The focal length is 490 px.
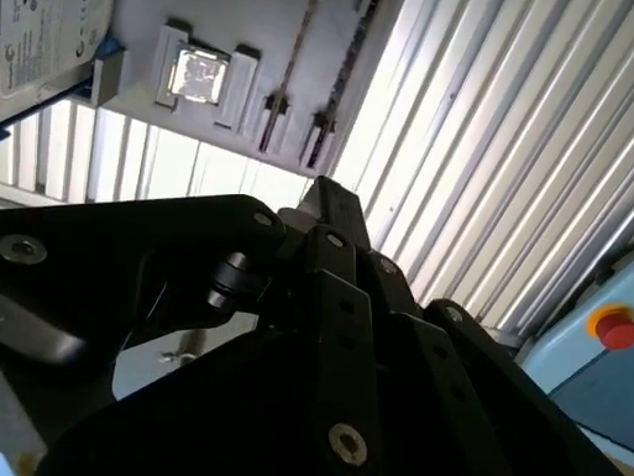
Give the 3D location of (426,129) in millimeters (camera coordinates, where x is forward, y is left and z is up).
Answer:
(358, -81, 80)

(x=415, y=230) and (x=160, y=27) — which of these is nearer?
(x=160, y=27)

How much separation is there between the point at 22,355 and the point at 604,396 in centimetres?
50.5

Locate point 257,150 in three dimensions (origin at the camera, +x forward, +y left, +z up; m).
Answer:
(0.355, 0.043, 0.064)

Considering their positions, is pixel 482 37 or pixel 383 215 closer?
pixel 482 37

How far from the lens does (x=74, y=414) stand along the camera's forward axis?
0.222ft

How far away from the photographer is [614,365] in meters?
0.43

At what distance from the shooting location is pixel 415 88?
342 millimetres

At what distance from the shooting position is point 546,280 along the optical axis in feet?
1.41

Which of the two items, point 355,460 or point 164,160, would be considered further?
point 164,160

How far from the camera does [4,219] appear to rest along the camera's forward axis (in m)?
0.08

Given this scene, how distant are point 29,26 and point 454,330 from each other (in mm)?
236

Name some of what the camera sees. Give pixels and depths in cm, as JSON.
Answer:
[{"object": "holder", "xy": [229, 1], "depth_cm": 30.6}]

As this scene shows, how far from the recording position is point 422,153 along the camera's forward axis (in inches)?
14.49

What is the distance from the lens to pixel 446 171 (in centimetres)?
37.5

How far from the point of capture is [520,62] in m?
0.33

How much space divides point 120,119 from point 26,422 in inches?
13.05

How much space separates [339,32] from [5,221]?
0.28 m
